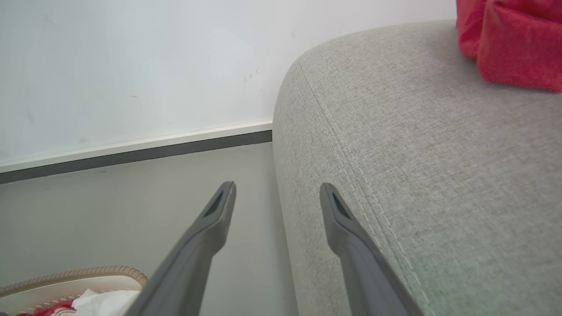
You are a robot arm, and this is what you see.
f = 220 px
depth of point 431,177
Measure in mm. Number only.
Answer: 105
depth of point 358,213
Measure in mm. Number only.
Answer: 117
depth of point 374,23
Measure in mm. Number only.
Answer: 456
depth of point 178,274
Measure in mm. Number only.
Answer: 63
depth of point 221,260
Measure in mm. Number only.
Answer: 420
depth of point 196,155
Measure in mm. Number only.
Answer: 630
